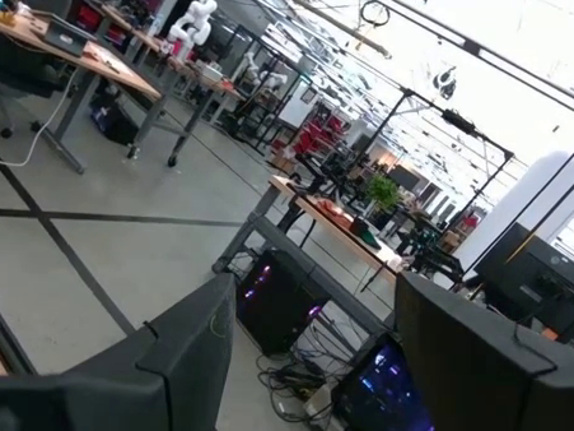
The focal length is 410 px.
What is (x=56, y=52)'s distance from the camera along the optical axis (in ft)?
7.53

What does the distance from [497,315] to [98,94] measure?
463.0 cm

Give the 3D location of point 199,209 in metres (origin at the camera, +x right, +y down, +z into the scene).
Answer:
(-0.812, -0.052, 3.757)

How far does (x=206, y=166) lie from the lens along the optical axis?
505.8cm

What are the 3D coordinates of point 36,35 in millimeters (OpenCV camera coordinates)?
(-1390, -998, 2212)

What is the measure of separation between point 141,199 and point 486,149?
2.84 m

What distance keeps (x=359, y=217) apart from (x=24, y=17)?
2.35m

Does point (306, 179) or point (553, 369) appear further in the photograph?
point (306, 179)

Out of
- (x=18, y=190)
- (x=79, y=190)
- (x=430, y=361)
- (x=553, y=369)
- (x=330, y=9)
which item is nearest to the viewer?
(x=553, y=369)

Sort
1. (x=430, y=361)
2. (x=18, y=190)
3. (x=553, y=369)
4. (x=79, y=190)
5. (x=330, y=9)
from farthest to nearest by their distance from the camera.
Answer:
(x=330, y=9)
(x=79, y=190)
(x=18, y=190)
(x=430, y=361)
(x=553, y=369)

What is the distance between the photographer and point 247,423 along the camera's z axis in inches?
74.79

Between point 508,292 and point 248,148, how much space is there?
3843mm

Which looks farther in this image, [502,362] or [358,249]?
[358,249]

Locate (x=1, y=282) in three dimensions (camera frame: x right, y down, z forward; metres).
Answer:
(-1.232, 0.289, 1.711)

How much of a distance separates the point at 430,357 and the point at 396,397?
85.09 inches

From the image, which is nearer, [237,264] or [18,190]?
[18,190]

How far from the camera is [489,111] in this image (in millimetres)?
4122

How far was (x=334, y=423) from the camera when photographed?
83.17 inches

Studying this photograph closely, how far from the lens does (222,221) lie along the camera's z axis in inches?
152.23

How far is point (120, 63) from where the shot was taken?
3064 millimetres

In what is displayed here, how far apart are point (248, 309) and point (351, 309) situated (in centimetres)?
65.7

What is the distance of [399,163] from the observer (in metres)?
4.08

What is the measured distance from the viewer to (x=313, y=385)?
227.3cm
